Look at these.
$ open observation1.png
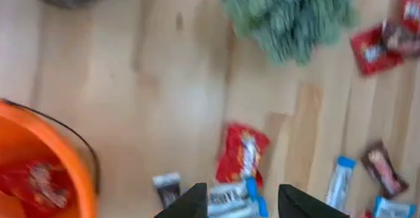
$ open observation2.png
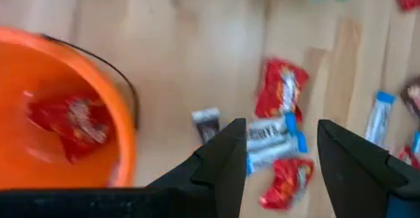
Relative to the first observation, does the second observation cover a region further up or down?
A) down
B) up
A
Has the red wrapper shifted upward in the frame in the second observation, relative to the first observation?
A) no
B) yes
B
